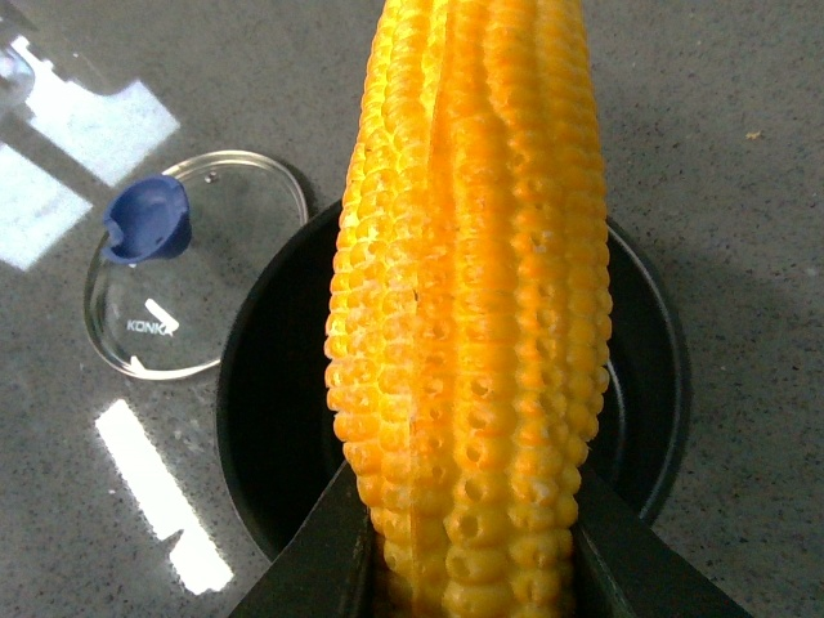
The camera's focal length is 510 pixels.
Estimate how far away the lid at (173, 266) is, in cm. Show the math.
Real size ≈ 16.9 cm
Opposite edges: (113, 364), (245, 152)
Apparent size = sqrt((245 - 113)^2 + (364 - 152)^2) = 250 px
Distance = focal length * real size / apparent size = 510 * 16.9 / 250 = 34.5 cm
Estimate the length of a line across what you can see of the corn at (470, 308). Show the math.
Real size ≈ 4.5 cm
Opposite edges: (331, 308), (610, 308)
Apparent size = 610 - 331 = 279 px
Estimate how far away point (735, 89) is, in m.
0.289
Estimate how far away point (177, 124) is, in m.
0.406
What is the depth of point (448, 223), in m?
0.075
